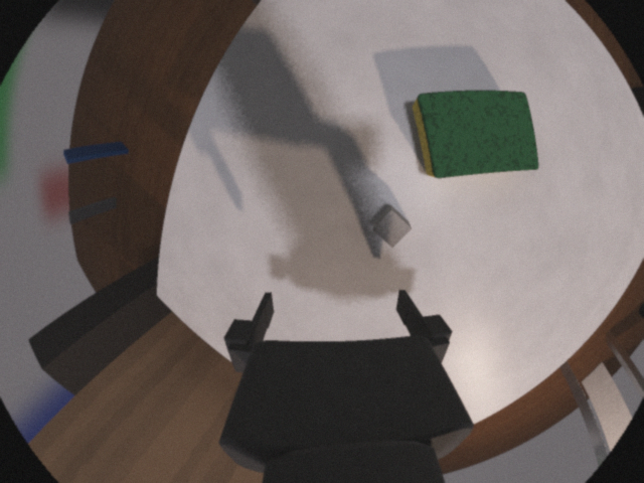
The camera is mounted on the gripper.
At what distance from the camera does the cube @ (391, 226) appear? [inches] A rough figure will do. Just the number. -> 7
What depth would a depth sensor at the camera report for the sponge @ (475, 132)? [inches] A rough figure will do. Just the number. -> 5
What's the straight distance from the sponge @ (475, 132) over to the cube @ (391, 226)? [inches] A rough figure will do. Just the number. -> 4
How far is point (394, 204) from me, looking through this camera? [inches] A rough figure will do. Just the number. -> 7
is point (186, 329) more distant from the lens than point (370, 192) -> Yes
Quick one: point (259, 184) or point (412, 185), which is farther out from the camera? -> point (259, 184)
